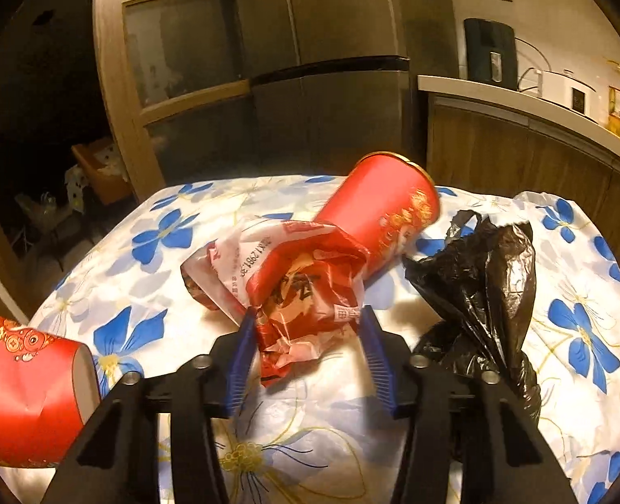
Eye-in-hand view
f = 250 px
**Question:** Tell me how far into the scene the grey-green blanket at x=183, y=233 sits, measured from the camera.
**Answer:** I'd need a view that shows the grey-green blanket, and this one doesn't.

**Question:** Please report how much more distance separates the camera from pixel x=104, y=350 than from pixel x=396, y=438.
**Answer:** 0.044 m

**Question:** What's the camera depth reading for the crumpled red-and-white snack wrapper at x=303, y=288?
**Answer:** 0.110 m

**Question:** Is the black plastic bag nearer than 0.2 m to the camera or not? Return a boolean.
**Answer:** true

**Question:** depth from camera for pixel x=113, y=289
**Answer:** 0.183 m

